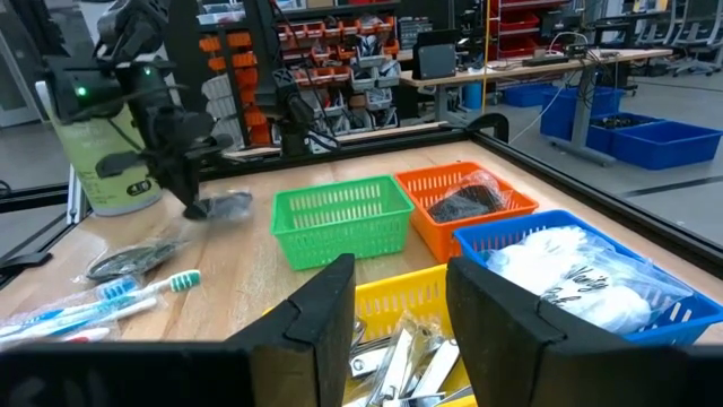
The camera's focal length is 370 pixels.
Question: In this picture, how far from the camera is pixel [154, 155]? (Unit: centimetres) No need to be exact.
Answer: Approximately 48 centimetres

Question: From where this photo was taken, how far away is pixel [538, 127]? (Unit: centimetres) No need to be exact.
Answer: Approximately 410 centimetres

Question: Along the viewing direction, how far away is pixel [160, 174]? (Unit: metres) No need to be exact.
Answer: Approximately 0.51 metres

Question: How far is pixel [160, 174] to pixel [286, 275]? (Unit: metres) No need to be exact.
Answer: Approximately 0.25 metres

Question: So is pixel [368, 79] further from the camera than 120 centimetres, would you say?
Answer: Yes

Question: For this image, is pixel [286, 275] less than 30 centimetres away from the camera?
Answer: No

